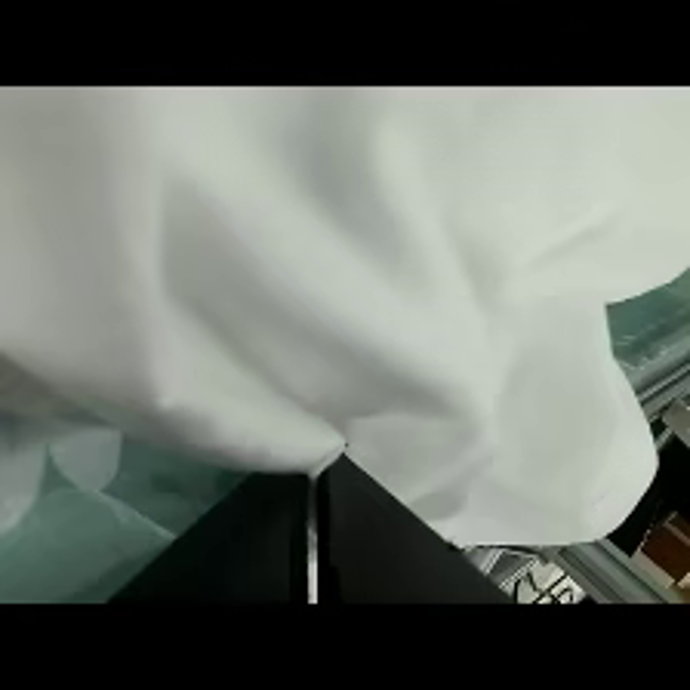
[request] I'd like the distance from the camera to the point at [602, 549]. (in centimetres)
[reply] 35.3 centimetres.
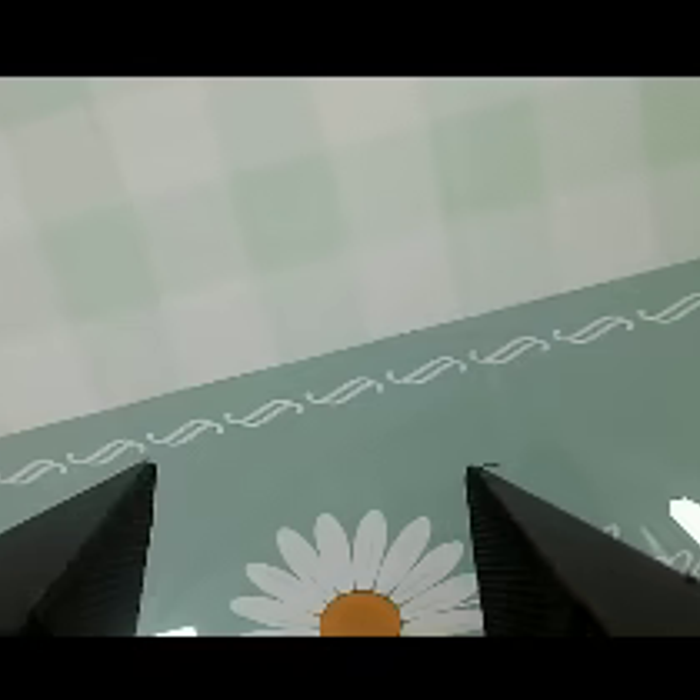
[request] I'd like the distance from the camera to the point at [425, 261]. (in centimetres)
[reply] 31.8 centimetres.
